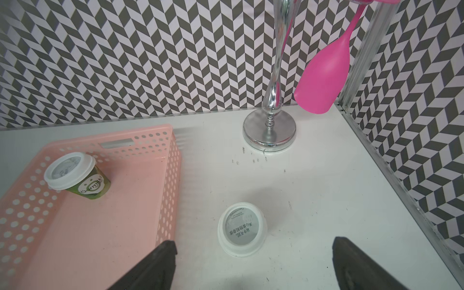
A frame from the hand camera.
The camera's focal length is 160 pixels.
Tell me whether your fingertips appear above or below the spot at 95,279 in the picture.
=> above
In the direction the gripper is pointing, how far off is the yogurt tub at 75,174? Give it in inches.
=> 7 in
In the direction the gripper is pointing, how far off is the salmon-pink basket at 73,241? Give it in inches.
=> 5 in
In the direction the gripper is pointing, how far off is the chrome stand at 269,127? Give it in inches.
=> 14 in
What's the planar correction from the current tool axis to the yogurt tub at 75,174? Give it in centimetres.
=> left 31 cm, down 7 cm
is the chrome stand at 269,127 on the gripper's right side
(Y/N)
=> Y
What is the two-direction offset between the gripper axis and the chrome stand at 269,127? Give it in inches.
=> right 3 in, down 2 in
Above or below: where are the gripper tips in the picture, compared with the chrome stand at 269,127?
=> below
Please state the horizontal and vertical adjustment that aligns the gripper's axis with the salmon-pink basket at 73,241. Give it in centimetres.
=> left 31 cm, down 18 cm
